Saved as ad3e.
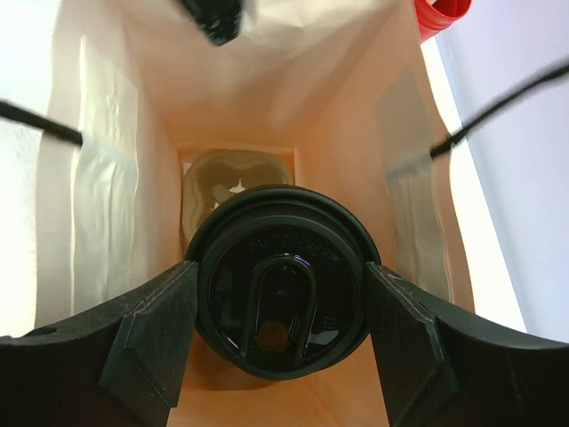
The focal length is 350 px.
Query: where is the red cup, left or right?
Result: right
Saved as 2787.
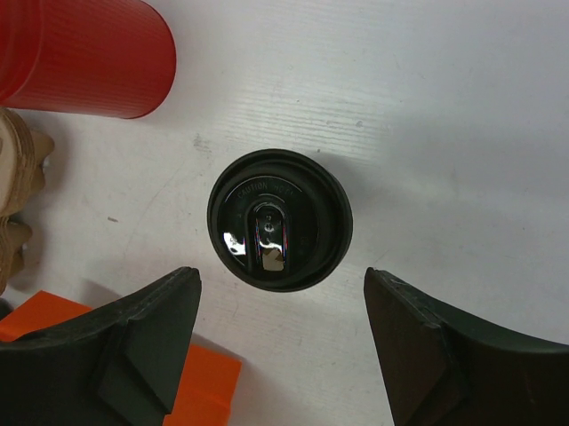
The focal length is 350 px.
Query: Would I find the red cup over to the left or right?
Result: left
